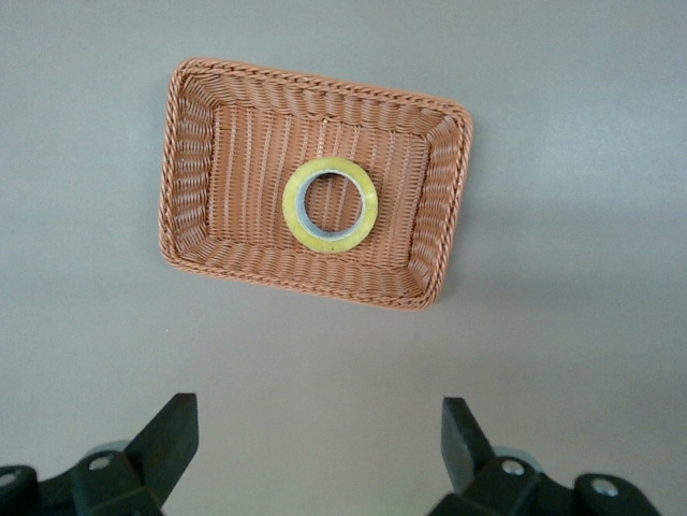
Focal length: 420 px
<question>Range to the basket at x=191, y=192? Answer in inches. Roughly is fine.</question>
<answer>~21 in</answer>
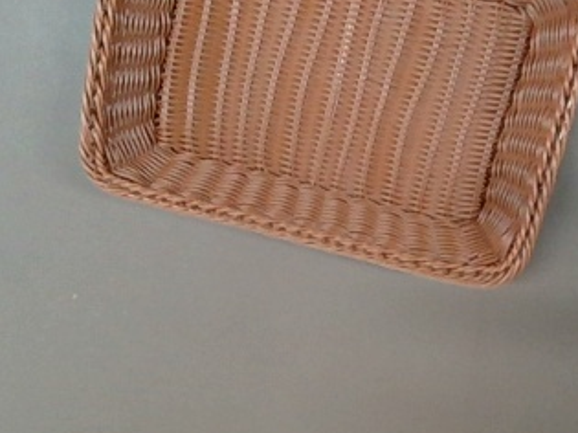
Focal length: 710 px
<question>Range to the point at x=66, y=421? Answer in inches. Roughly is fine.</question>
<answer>~26 in</answer>
